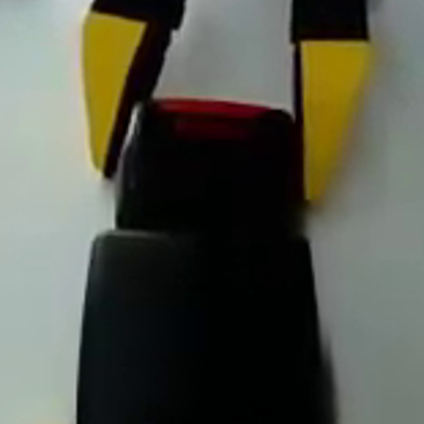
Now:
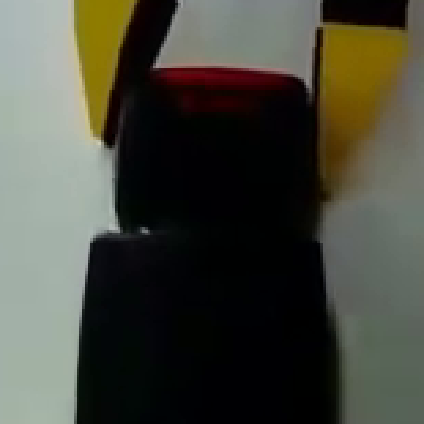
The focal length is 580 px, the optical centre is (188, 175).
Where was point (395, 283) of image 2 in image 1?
out of view
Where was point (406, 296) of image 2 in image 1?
out of view
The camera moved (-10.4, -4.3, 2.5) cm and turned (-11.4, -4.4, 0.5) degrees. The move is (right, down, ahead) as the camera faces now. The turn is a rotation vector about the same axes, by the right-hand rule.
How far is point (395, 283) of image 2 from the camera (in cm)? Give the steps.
In image 1: out of view, so can't triangulate
Depth ≈ 14.5 cm
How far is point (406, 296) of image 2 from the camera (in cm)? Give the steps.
In image 1: out of view, so can't triangulate
Depth ≈ 14.3 cm
